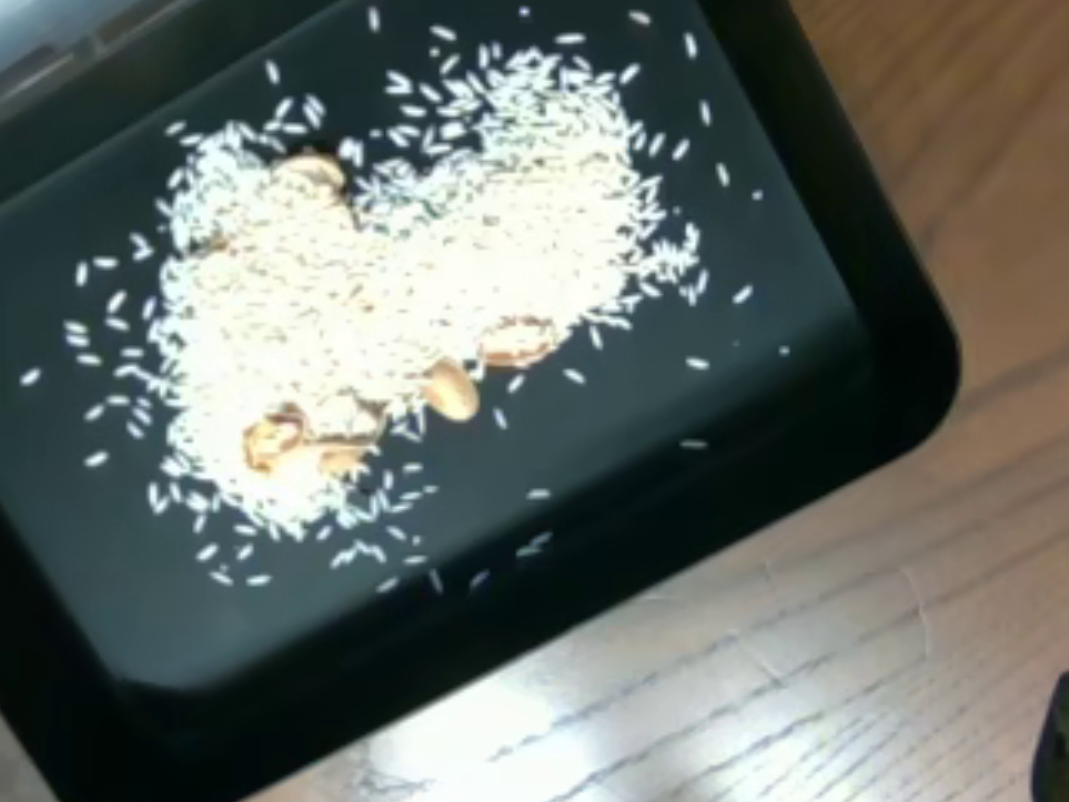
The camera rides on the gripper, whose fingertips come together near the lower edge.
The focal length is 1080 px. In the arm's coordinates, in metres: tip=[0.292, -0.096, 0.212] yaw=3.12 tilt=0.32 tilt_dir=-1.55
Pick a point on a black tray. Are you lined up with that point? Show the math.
Black tray: pixel (178, 683)
Where the gripper would land: (502, 403)
Error right in the picture ≈ -0.098 m
Error up in the picture ≈ -0.089 m
Picture right, in the arm's axes = (cos(yaw), sin(yaw)) = (cos(3.12), sin(3.12)) = (-1.000, 0.022)
Picture up, in the arm's axes = (-sin(yaw), cos(yaw)) = (-0.022, -1.000)
Move = error right × picture right + error up × picture up = -0.098 × (-1.000, 0.022) + (-0.089) × (-0.022, -1.000) = (0.100, 0.087) m
Goal = tip + move = (0.292, -0.096) + (0.100, 0.087) = (0.392, -0.009) m
Distance to move = √(0.100² + 0.087²) = 0.133 m
Lined up (within 0.02 m)? 0.133 ≥ 0.02, so no
